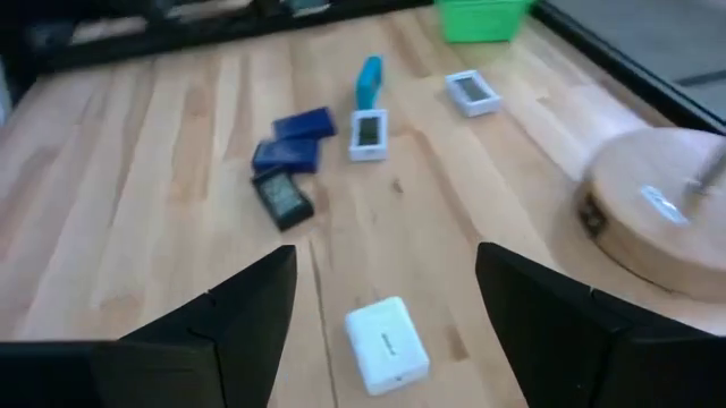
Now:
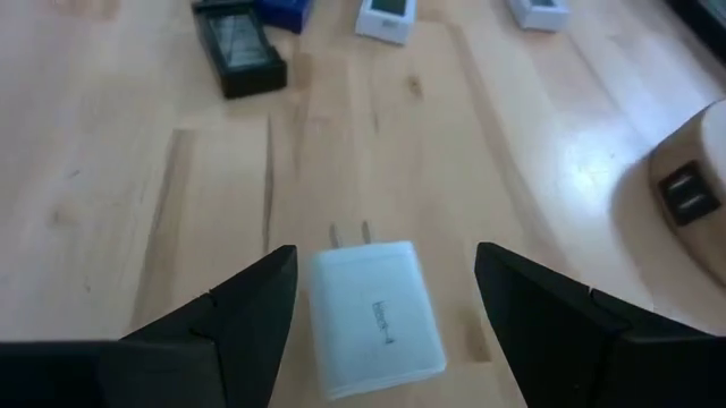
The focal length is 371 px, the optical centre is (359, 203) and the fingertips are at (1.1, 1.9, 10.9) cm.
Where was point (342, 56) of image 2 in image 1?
[345, 180]
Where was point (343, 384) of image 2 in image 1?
[372, 381]
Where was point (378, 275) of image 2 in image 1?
[382, 319]
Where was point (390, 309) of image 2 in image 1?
[392, 336]
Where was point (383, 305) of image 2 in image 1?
[388, 335]
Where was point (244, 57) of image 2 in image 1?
[287, 203]
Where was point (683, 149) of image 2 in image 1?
[586, 186]
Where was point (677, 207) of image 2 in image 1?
[591, 226]
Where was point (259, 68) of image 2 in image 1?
[297, 208]
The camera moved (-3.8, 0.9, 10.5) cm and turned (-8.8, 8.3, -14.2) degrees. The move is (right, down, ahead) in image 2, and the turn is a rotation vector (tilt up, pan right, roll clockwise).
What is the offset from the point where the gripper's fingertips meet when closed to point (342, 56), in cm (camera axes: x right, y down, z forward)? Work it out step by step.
In image 1: (345, 180)
Lens distortion: small
Without the rotation = (345, 180) rotated by (8.8, -8.3, 14.2) degrees = (304, 112)
Shift in y = 112 − 56 = 56 px
Pixels from centre = 112 − 203 = -91 px
Depth = (focal length × move down − pixels from centre × move ahead) / shift = (371 × 0.9 − (-91) × 10.5) / 56 = (333.9 − (-955.5)) / 56 = 1289.4 / 56 = 23.0 cm
Right of the camera = (x − centre x) × depth / focal length = (342 − 359) × 23.0 / 371 = -1.1 cm
Down from the camera = (y − centre y) × depth / focal length = (56 − 203) × 23.0 / 371 = -9.1 cm
Offset = (right, down, depth) − fingertips = (-1.1, -9.1, 23.0) − (1.1, 1.9, 10.9) = (-2.2, -11.0, 12.1) cm
Would the fingertips close on that exact spot? no
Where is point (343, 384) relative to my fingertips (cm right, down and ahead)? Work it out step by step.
In image 1: (372, 381)
Lens distortion: small
Without the rotation = (372, 381) rotated by (8.8, -8.3, 14.2) degrees = (284, 309)
Shift in y = 309 − 384 = -75 px
Pixels from centre = 309 − 203 = 106 px
Depth = (focal length × move down − pixels from centre × move ahead) / shift = (371 × 0.9 − 106 × 10.5) / (-75) = (333.9 − 1113) / (-75) = -779.1 / (-75) = 10.4 cm
Right of the camera = (x − centre x) × depth / focal length = (343 − 359) × 10.4 / 371 = -0.4 cm
Down from the camera = (y − centre y) × depth / focal length = (384 − 203) × 10.4 / 371 = 5.1 cm
Offset = (right, down, depth) − fingertips = (-0.4, 5.1, 10.4) − (1.1, 1.9, 10.9) = (-1.5, 3.2, -0.5) cm
Would the fingertips close on that exact spot? no
